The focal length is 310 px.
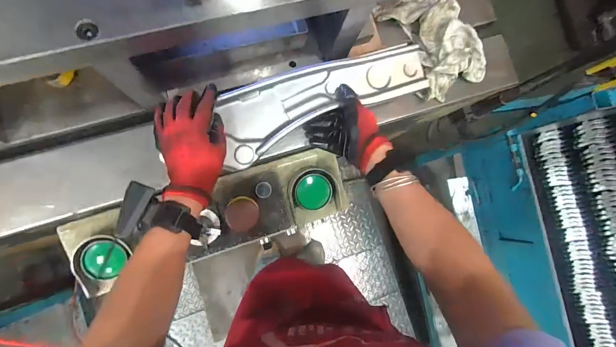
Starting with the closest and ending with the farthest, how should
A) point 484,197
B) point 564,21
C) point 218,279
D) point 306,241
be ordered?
point 484,197 < point 218,279 < point 306,241 < point 564,21

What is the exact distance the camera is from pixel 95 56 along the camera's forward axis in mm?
367

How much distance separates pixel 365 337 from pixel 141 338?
0.756ft

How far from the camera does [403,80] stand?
1.719 feet

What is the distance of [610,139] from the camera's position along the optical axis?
763mm

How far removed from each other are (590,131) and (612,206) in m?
0.195

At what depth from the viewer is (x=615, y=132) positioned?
752 millimetres

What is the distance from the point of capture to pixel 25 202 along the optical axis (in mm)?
517

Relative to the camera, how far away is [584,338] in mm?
864

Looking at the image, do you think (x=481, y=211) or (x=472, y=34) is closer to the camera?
(x=472, y=34)

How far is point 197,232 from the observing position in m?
0.399

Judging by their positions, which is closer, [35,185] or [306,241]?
[35,185]

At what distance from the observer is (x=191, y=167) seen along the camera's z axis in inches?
16.10

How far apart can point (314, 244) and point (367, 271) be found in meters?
0.287

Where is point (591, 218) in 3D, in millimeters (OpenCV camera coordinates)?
(769, 123, 824)

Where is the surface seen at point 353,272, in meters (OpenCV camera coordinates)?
(0.200, 0.432, 1.335)

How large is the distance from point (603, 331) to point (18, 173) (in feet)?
4.568

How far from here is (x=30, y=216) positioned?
519mm

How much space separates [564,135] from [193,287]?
136.3 centimetres

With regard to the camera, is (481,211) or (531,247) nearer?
(531,247)

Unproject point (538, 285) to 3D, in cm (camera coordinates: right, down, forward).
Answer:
(60.6, 29.4, 79.7)

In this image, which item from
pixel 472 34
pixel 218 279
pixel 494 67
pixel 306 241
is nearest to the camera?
pixel 472 34

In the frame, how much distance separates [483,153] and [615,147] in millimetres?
284
